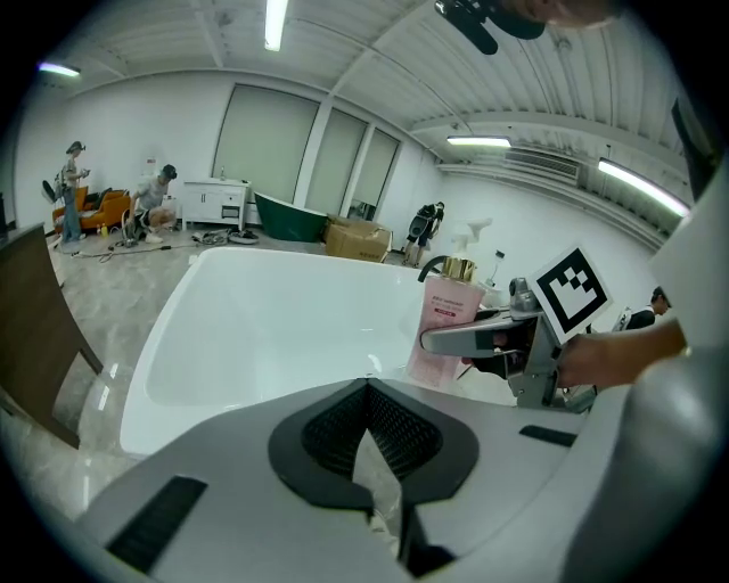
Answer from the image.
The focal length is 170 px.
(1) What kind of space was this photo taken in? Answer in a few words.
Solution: A large white-walled indoor room
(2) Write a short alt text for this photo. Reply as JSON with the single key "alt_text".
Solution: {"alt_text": "Fisheye view of a gripper holding a pink bottle beside a white bathtub, with people working in a large room behind"}
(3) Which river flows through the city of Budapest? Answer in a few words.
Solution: The Danube
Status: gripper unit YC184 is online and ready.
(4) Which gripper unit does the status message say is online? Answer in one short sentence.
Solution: The gripper unit that is online is YC184.
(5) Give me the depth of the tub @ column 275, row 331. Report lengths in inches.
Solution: 31.1 inches
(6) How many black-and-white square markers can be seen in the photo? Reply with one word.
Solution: One
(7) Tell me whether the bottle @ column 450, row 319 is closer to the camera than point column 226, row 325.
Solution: yes
